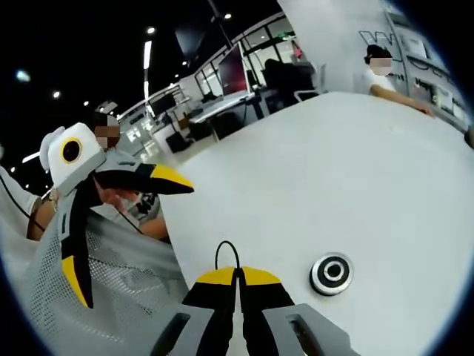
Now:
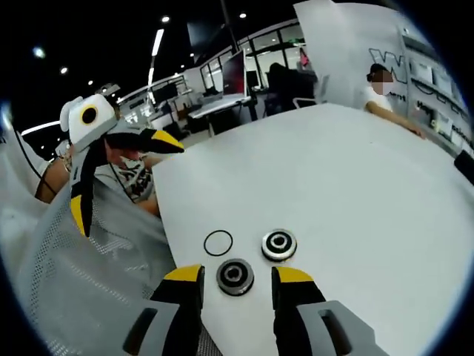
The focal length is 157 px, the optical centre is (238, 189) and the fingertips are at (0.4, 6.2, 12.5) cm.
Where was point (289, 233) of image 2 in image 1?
[343, 257]
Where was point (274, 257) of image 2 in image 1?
[326, 292]
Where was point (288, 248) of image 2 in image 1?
[345, 279]
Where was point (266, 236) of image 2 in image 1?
[316, 265]
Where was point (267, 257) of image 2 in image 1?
[318, 292]
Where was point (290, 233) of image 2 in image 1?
[345, 257]
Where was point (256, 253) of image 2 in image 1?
[303, 287]
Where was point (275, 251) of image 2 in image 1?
[329, 284]
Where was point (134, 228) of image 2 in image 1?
[141, 262]
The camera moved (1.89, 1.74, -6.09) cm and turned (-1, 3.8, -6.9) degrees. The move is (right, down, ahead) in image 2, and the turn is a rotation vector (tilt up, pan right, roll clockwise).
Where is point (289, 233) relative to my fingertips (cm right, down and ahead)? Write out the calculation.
Same point in image 1: (343, 257)
Lens distortion: too large to triangulate
Estimated depth ≈ 18.1 cm
Right of the camera ≈ 6.2 cm
Down from the camera ≈ 5.4 cm
From the fingertips = (right, down, depth) - fingertips = (6.2, 5.4, 18.1) - (0.4, 6.2, 12.5) = (5.8, -0.8, 5.6) cm
If I closed now, would that point be between the fingertips? no
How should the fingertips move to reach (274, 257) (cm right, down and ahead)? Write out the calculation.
Same point in image 1: (326, 292)
Lens distortion: too large to triangulate
Estimated depth ≈ 16.3 cm
Right of the camera ≈ 4.1 cm
Down from the camera ≈ 7.8 cm
From the fingertips = (right, down, depth) - fingertips = (4.1, 7.8, 16.3) - (0.4, 6.2, 12.5) = (3.7, 1.6, 3.8) cm
If I closed now, would that point be between the fingertips? no
